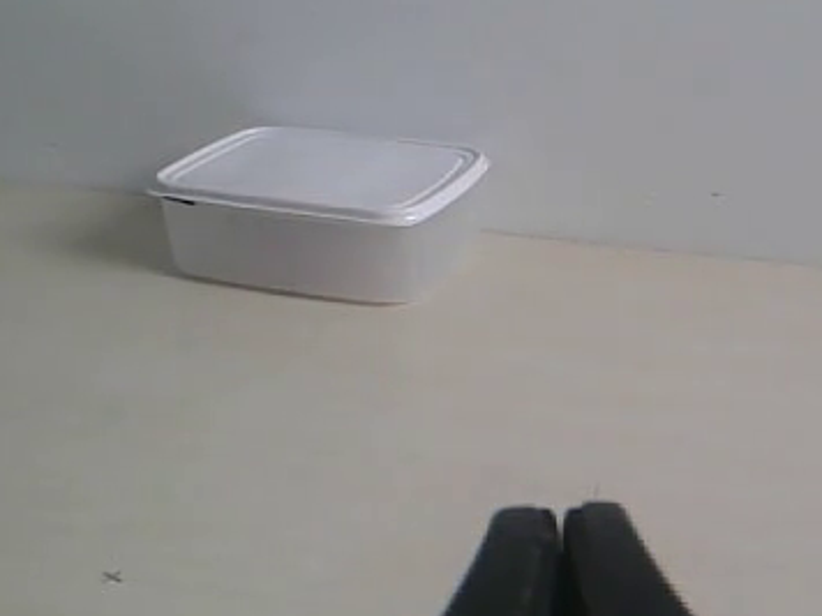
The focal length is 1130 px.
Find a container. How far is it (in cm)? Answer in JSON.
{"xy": [280, 208], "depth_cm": 67.3}
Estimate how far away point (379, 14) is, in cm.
74.6
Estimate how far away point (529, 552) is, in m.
0.103
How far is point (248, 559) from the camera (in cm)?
46.9
